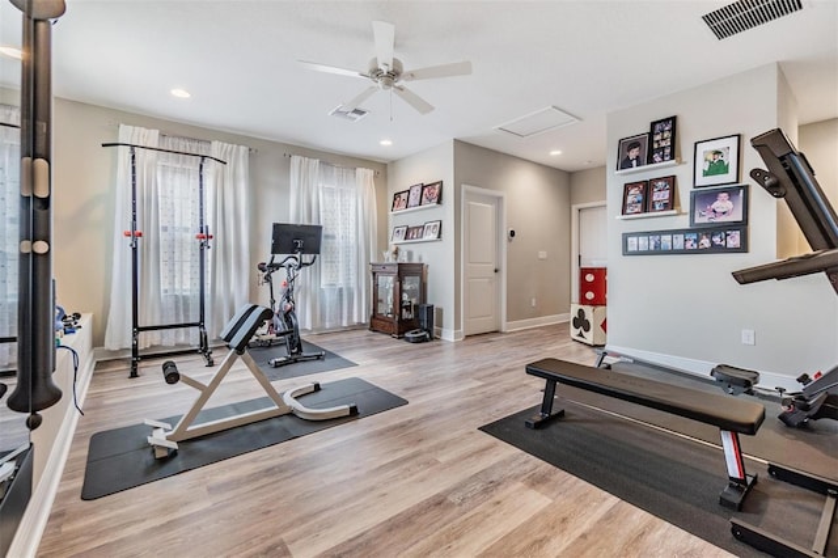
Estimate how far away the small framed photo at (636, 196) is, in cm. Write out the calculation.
Edges: (634, 181), (634, 214)
True size ≈ 33.2 cm
Size in pixels = 214 − 181 = 33 px
Focal length ≈ 380 px
Depth = focal length × true size / size in pixels = 380 × 33.2 / 33 = 382.3 cm
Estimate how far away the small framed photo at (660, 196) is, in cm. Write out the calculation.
Edges: (662, 177), (662, 212)
True size ≈ 33.8 cm
Size in pixels = 212 − 177 = 35 px
Depth = focal length × true size / size in pixels = 380 × 33.8 / 35 = 367.0 cm
